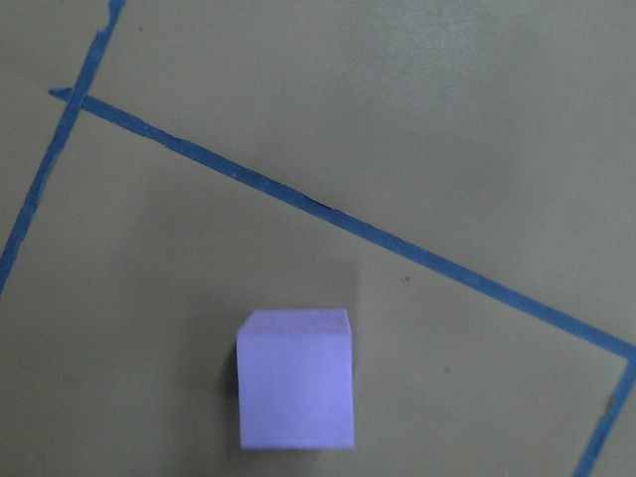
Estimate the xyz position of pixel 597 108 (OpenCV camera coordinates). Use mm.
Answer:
(175, -81, 288)

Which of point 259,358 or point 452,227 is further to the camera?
point 452,227

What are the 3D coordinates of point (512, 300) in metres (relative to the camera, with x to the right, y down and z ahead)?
(0.124, 0.041, 0.294)

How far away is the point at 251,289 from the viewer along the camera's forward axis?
297 millimetres

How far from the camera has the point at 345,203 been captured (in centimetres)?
29.4

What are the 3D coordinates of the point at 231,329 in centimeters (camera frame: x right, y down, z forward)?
(-5.7, 6.0, 29.9)

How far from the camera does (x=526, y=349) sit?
0.970 ft

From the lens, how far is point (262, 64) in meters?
0.291

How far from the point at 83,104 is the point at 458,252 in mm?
258

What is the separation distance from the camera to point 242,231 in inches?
11.63

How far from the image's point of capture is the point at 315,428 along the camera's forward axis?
0.235 meters

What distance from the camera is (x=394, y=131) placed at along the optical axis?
0.291m

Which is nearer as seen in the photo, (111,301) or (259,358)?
(259,358)

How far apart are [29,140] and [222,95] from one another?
0.128 metres

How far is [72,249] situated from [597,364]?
0.348 meters

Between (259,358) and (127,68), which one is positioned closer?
(259,358)

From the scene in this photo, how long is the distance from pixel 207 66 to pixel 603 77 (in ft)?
0.819

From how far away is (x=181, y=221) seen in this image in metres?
0.296

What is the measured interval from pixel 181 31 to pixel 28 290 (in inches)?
7.68

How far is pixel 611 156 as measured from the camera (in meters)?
0.289

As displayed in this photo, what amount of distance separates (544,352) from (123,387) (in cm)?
27.4
